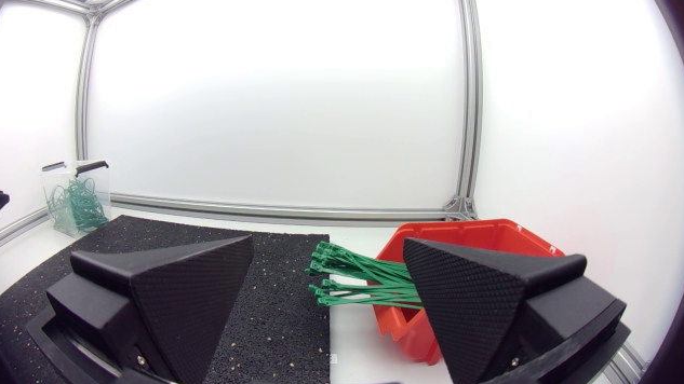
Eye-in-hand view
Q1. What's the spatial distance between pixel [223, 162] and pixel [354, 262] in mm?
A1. 497

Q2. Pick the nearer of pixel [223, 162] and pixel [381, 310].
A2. pixel [381, 310]

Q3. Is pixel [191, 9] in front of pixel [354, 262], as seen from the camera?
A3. no

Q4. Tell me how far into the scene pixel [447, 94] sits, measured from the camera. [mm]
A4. 582

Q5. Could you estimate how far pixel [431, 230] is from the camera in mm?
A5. 316

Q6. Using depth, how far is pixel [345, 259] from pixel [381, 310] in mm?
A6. 75

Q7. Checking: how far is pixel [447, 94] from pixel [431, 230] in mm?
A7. 442

